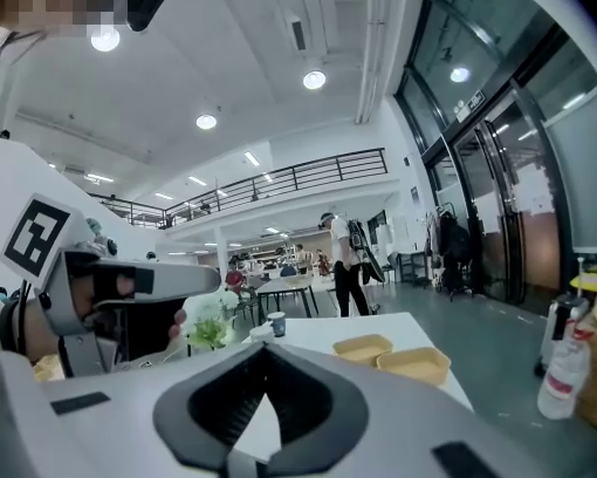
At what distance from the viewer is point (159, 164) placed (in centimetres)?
444.0

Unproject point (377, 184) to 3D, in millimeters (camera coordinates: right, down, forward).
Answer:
(1987, -1369, 4310)

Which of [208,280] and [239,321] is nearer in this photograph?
[208,280]

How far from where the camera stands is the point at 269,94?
12.035ft

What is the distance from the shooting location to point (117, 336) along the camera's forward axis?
90 millimetres

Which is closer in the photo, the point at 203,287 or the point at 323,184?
the point at 203,287

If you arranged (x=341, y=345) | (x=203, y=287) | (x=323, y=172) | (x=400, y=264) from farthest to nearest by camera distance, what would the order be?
1. (x=323, y=172)
2. (x=400, y=264)
3. (x=341, y=345)
4. (x=203, y=287)

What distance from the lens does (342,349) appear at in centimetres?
48.2

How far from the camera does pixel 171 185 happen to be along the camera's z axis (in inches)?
197.54

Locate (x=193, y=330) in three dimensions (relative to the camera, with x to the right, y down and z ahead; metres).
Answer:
(-0.217, 0.193, 0.300)

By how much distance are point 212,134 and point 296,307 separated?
16.167 feet

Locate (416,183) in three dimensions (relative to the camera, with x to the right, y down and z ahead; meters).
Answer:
(2.441, -1.169, 3.383)

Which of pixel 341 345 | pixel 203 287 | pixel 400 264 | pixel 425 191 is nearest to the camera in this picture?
pixel 203 287

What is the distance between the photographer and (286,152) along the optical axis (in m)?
4.773

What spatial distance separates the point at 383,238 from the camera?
461.3 cm

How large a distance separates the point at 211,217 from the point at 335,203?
3461 mm

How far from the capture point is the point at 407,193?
3.775 m

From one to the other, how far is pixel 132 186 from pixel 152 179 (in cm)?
86.2

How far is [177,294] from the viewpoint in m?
0.112

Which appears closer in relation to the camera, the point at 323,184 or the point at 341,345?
the point at 341,345

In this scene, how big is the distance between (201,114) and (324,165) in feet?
11.154

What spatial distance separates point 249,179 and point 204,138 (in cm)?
177.7

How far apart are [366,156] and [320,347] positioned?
4.977 m
